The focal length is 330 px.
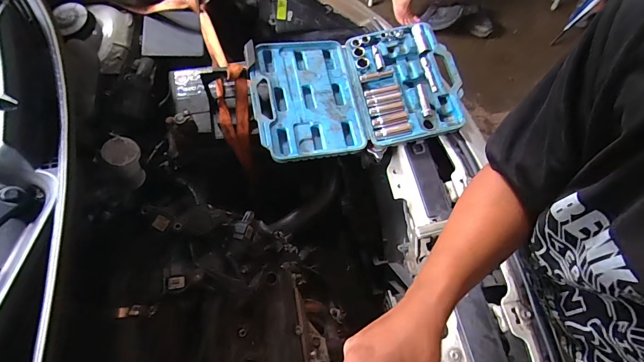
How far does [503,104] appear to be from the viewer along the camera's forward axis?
5.298ft

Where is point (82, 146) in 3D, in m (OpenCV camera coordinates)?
(-0.409, -0.058, 0.568)

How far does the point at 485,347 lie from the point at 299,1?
73.0cm

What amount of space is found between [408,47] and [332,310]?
66.4 cm

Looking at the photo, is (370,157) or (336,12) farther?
(336,12)

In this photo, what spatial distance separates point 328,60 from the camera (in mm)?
674

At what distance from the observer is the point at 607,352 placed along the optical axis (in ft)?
1.02

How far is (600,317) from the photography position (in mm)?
309

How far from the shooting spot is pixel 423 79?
2.125 ft

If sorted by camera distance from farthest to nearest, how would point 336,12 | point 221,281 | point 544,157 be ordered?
1. point 336,12
2. point 221,281
3. point 544,157

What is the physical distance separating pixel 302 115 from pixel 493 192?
0.35 m

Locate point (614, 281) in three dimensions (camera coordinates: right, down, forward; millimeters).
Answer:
(223, 77, 254)

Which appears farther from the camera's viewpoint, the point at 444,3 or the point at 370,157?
the point at 444,3

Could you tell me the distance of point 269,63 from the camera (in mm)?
649

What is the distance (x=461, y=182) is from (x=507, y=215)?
0.23m

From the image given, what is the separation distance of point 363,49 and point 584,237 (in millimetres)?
502

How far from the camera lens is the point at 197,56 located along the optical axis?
27.87 inches

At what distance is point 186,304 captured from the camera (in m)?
0.50

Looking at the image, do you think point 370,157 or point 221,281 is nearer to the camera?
point 221,281

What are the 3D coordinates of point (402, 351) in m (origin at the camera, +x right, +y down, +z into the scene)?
(0.072, 0.151, 0.295)

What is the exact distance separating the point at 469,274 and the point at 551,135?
0.504 ft

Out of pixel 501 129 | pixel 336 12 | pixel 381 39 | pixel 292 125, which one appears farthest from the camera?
pixel 336 12

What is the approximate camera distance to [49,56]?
1.613 ft
